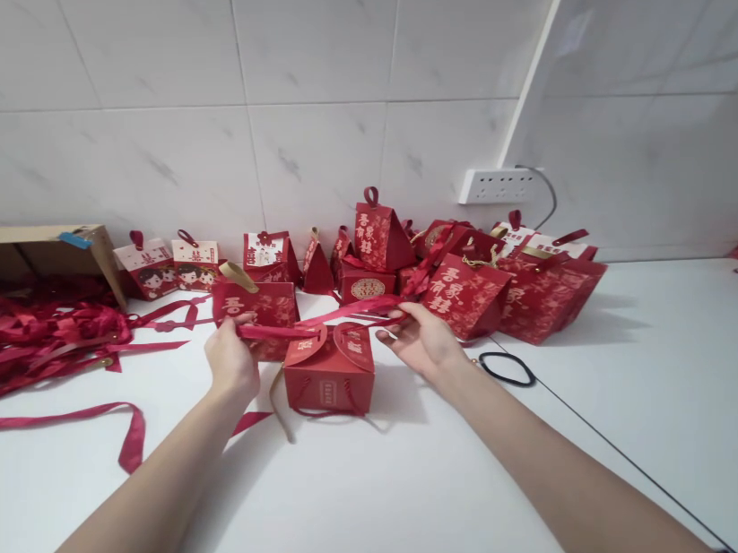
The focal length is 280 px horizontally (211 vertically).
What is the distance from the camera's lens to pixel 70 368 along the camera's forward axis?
0.305m

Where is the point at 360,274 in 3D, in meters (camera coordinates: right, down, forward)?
(-0.018, -0.005, 0.516)

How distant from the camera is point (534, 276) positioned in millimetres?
464

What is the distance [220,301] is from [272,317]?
0.242 feet

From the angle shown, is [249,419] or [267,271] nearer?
[249,419]

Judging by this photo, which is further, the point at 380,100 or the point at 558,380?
the point at 380,100

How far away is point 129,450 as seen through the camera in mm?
232

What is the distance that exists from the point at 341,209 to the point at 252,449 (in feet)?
1.785

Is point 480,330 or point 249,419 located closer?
point 249,419

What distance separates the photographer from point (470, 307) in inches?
17.80

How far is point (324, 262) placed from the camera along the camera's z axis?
551mm

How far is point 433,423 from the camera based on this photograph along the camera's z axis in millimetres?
315

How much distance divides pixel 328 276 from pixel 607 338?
1.492 ft

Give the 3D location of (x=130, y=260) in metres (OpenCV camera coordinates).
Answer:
(-0.458, -0.043, 0.465)

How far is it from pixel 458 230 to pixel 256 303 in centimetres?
34.6

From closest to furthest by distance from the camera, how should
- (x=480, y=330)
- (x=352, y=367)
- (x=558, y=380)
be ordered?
(x=352, y=367)
(x=558, y=380)
(x=480, y=330)

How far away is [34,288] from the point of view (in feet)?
1.420

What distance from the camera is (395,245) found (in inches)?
19.52

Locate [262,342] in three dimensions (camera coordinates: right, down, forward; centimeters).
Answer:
(-13.3, 10.9, 33.1)

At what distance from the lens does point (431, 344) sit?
0.975 ft

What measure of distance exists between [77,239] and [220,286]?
0.917ft

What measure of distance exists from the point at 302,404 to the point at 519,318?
36.4 centimetres

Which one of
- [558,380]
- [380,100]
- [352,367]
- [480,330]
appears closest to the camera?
[352,367]
